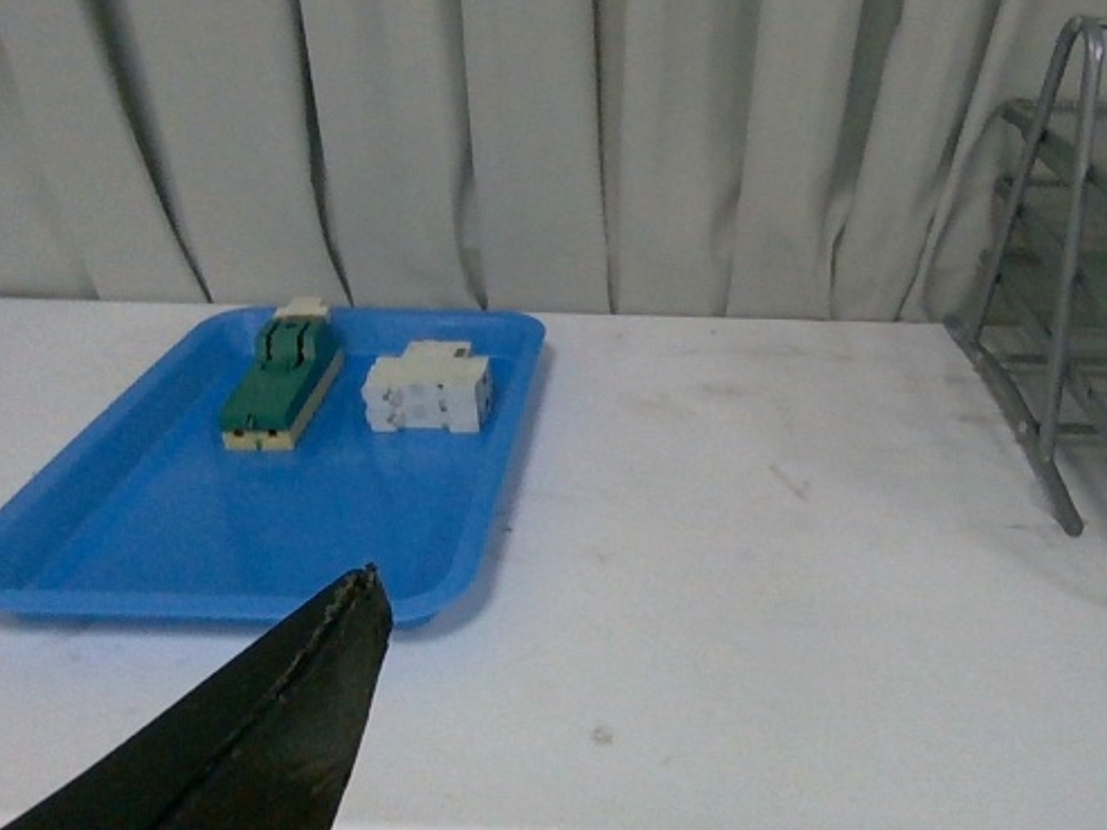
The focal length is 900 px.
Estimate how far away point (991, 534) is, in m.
0.525
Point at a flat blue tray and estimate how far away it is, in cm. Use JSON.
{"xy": [95, 536], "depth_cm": 51.0}
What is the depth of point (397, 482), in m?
0.557
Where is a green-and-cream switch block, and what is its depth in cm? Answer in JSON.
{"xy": [282, 383], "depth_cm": 60.5}
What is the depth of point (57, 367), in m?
0.676
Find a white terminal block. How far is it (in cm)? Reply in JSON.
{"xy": [428, 392], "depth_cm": 59.3}
